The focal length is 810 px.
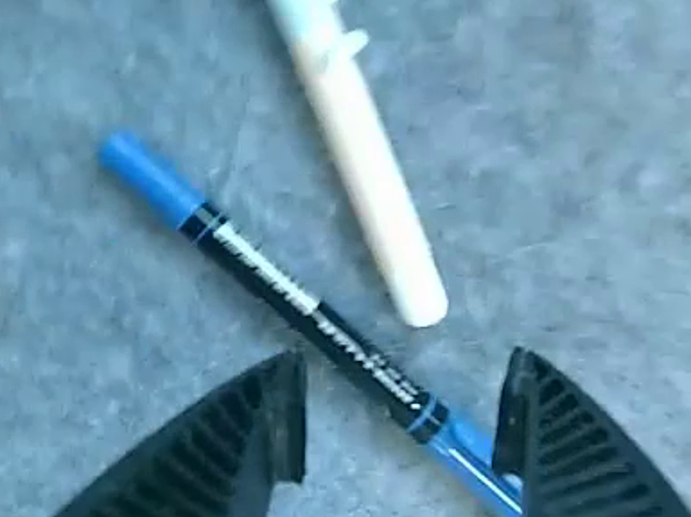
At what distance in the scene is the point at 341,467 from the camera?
0.197 metres

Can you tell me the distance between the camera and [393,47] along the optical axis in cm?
18.2

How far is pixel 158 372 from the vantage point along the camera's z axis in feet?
0.629

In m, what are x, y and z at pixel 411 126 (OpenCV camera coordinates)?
(0.015, -0.030, 0.185)

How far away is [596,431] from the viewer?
0.107m

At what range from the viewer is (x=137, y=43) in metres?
0.181

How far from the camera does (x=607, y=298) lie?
19.2cm

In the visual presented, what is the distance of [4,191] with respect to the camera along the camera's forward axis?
0.185m

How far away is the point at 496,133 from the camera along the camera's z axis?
18.5 centimetres

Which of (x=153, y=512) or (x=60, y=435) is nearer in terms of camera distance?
(x=153, y=512)

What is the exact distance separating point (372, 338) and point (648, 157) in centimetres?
7.8

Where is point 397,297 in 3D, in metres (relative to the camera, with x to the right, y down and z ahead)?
(0.012, 0.009, 0.185)

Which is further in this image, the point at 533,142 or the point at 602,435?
the point at 533,142

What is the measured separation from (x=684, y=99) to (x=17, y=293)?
6.30 inches

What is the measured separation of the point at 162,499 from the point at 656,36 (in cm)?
14.9

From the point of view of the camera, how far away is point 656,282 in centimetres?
19.1

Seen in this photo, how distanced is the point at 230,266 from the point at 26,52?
0.214 ft

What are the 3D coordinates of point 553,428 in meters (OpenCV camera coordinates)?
(0.028, 0.023, 0.108)

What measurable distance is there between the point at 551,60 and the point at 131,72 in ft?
0.313

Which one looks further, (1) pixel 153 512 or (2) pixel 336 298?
(2) pixel 336 298

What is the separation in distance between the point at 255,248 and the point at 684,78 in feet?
0.350
